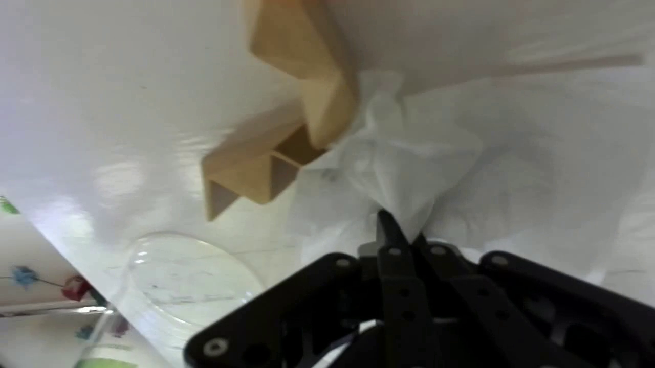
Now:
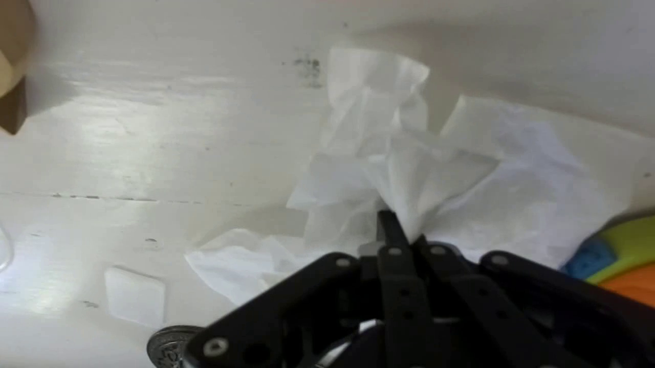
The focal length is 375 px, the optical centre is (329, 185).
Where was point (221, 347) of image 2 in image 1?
on the gripper
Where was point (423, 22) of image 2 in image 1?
out of view
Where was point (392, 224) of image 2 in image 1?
on the gripper
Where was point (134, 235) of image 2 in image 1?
hidden
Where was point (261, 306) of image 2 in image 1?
on the gripper
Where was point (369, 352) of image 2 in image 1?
on the gripper
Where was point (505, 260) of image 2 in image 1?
on the gripper
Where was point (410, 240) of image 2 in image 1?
on the gripper
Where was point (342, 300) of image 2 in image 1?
on the gripper
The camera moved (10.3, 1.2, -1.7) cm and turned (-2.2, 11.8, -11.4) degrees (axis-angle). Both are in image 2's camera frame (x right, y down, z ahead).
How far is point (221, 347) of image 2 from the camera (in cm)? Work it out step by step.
Match in image 1: it moves with the camera, so can't triangulate
Estimated depth ≈ 8.4 cm
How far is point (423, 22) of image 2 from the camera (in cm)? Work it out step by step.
Match in image 1: out of view, so can't triangulate
Estimated depth ≈ 12.7 cm
